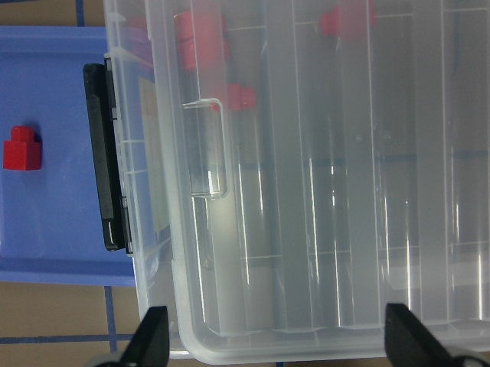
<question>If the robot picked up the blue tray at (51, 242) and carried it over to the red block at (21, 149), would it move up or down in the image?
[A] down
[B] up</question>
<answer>B</answer>
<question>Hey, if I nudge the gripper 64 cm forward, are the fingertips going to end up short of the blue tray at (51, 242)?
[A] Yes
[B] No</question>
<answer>B</answer>
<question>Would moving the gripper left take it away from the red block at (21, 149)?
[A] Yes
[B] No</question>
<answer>B</answer>
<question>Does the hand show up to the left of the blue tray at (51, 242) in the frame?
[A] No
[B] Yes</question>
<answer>A</answer>
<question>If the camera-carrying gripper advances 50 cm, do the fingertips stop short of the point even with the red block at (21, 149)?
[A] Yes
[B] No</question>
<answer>B</answer>
